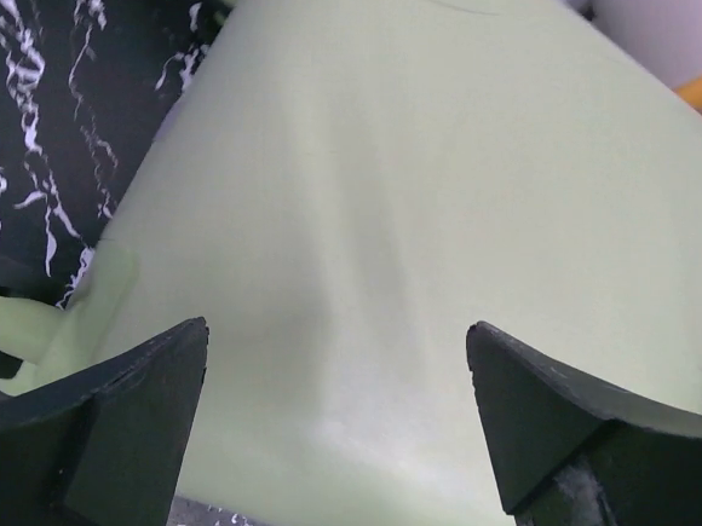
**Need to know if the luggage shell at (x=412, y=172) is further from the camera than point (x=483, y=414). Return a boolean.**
true

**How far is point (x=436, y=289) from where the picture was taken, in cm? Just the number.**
23.4

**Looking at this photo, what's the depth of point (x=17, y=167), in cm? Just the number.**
37.3

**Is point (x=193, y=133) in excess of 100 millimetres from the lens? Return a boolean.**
true

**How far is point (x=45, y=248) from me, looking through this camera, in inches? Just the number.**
14.6

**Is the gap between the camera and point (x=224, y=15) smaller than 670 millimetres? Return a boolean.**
true

